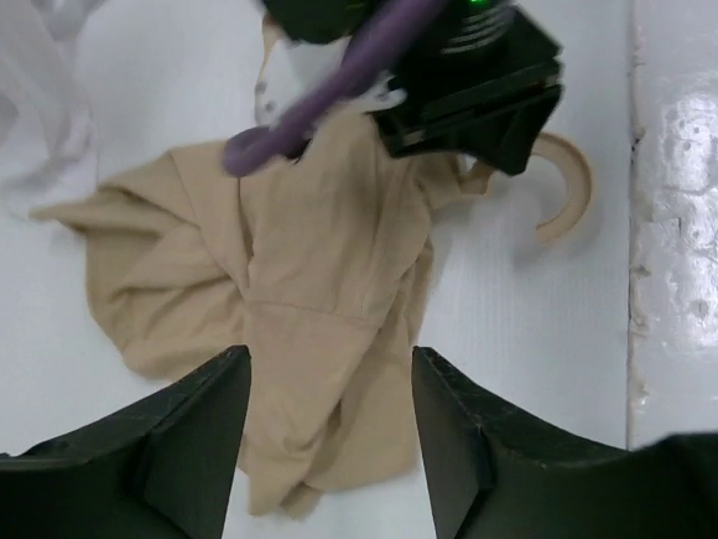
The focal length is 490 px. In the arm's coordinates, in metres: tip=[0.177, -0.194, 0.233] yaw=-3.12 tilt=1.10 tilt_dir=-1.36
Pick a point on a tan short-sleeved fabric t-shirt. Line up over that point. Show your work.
Tan short-sleeved fabric t-shirt: at (282, 274)
Where the gripper would land: (443, 376)
Offset right in the image ≈ -0.119 m
Offset up in the image ≈ 0.082 m
Image right, in the arm's axes = (cos(yaw), sin(yaw)) = (cos(-3.12), sin(-3.12)) = (-1.000, -0.022)
Image up, in the arm's axes = (-sin(yaw), cos(yaw)) = (0.022, -1.000)
Move = offset right × image right + offset up × image up = -0.119 × (-1.000, -0.022) + 0.082 × (0.022, -1.000) = (0.121, -0.079) m
Goal = tip + move = (0.177, -0.194) + (0.121, -0.079) = (0.298, -0.273) m
Distance to move = √(0.121² + (-0.079)²) = 0.145 m
Lined up to begin with (within 0.02 m)? 0.145 ≥ 0.02, so no
